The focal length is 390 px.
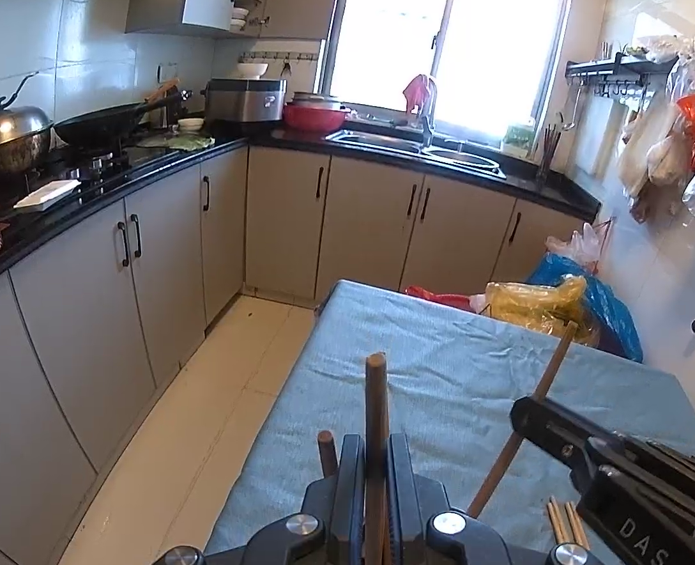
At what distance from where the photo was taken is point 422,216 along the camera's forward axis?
1.528 meters

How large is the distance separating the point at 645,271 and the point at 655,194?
23.7 cm

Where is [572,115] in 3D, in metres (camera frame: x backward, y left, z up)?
(-1.551, -1.050, 0.856)

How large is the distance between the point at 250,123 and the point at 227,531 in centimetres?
149.6

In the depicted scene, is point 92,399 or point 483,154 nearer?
point 92,399

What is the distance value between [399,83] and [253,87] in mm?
884

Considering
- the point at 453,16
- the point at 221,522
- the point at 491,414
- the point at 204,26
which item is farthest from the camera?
the point at 453,16

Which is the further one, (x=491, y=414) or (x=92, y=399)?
(x=92, y=399)

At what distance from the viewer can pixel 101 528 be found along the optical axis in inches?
30.87

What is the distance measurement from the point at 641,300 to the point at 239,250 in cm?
157.7

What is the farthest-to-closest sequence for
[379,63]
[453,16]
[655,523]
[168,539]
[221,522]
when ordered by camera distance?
[379,63]
[453,16]
[168,539]
[221,522]
[655,523]

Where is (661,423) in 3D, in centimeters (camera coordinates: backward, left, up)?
(-45.5, -51.0, -20.8)

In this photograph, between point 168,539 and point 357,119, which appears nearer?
point 168,539

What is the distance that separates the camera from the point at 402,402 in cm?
44.5

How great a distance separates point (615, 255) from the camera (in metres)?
1.118

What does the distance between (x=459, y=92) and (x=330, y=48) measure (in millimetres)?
712

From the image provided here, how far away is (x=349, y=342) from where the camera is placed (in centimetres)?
53.0

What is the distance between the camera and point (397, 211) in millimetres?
1543

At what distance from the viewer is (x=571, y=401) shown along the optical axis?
481 mm

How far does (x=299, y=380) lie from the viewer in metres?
0.450

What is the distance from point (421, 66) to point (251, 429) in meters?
1.877

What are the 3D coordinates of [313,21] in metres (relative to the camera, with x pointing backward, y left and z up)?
(-1.708, 0.199, 1.368)

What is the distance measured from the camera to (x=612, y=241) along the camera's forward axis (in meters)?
1.160
